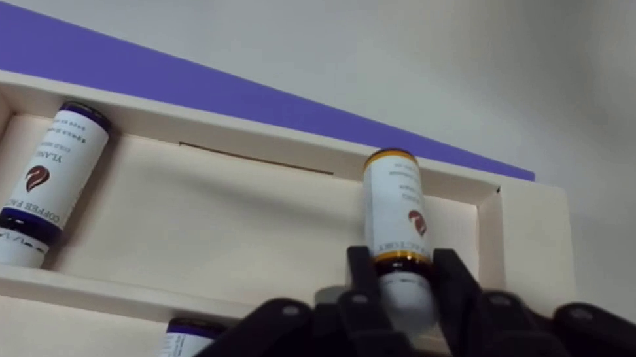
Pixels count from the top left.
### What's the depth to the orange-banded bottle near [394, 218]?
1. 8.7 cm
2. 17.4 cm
2

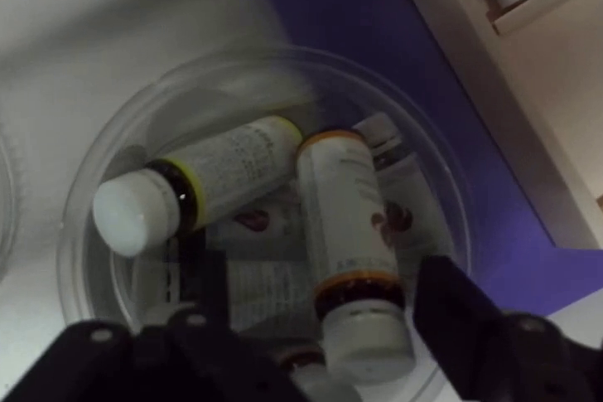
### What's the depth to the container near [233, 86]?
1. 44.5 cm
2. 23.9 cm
2

